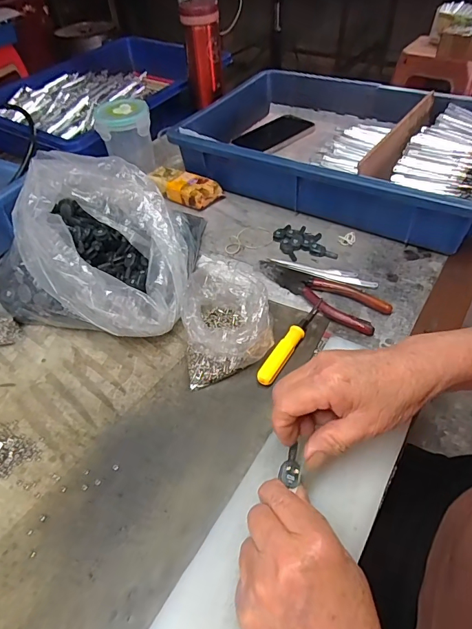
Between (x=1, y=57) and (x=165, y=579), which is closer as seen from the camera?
(x=165, y=579)

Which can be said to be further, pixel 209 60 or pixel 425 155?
pixel 209 60

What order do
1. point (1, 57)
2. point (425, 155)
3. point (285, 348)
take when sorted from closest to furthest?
point (285, 348) → point (425, 155) → point (1, 57)

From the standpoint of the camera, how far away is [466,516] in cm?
33.0

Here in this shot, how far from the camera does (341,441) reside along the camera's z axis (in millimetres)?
268

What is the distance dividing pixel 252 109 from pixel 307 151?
0.151m

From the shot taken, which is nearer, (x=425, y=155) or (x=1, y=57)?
(x=425, y=155)

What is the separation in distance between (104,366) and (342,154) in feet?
1.456

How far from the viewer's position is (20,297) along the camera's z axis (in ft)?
1.351

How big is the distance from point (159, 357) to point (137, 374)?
0.089 feet

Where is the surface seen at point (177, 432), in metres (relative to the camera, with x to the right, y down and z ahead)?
(-0.050, 0.101, 0.340)

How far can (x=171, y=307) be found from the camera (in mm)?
401

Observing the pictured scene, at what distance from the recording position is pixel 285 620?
0.684 ft

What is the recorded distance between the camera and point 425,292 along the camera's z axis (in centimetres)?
43.4

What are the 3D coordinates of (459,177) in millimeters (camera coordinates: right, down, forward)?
(280, -171, 511)

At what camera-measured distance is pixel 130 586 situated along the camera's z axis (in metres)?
0.265

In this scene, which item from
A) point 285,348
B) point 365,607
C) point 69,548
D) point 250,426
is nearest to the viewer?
point 365,607

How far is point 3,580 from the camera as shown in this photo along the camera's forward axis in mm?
272

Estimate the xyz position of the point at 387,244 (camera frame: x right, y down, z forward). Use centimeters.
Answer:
(18.5, -8.5, 49.3)

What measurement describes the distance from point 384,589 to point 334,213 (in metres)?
0.403

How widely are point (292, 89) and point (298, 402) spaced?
2.060 feet

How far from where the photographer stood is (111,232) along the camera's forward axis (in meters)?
0.470

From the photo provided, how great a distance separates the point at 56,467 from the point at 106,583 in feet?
0.332
